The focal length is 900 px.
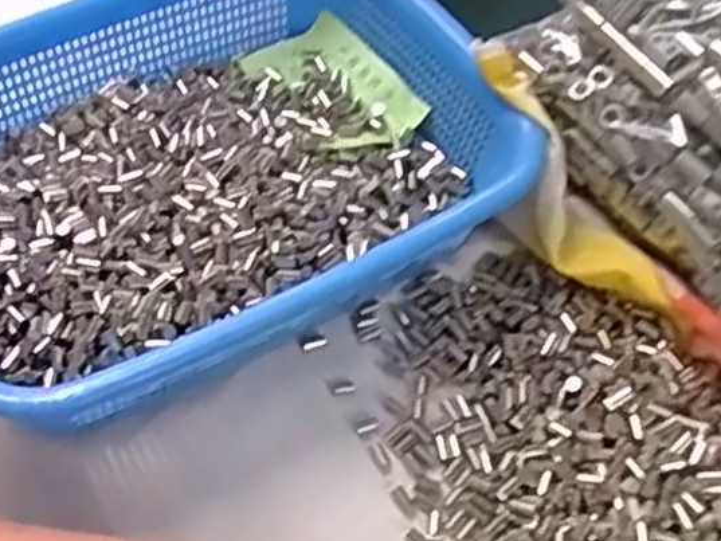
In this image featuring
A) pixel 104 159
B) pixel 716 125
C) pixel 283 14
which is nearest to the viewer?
pixel 716 125

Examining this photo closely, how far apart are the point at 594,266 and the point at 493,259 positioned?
0.192 ft

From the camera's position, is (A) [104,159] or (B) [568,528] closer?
(B) [568,528]

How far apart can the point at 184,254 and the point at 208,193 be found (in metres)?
0.034

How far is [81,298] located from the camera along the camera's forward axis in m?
0.381

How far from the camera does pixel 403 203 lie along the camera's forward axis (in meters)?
0.442

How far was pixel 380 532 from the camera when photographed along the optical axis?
37.6 cm

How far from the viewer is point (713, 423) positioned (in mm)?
398

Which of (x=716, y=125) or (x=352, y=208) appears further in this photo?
(x=352, y=208)

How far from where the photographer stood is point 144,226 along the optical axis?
39.9cm

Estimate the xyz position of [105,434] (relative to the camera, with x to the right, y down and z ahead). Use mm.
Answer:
(-111, 71, 379)

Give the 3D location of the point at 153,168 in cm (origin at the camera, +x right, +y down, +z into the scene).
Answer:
(-9.9, -4.9, 41.7)

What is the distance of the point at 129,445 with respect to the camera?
0.379 meters

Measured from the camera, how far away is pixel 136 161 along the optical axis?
1.375 ft

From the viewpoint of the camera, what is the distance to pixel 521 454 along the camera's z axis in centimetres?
39.7

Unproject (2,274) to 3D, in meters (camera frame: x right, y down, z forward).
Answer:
(-0.160, 0.002, 0.382)

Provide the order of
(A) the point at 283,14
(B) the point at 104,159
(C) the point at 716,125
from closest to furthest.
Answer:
(C) the point at 716,125 < (B) the point at 104,159 < (A) the point at 283,14

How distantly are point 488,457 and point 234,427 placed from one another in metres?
0.110

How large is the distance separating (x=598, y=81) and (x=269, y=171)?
5.97 inches

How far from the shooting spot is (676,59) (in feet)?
1.257

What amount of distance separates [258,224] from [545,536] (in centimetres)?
17.9

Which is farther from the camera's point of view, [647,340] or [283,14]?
[283,14]

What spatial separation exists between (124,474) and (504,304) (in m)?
0.192
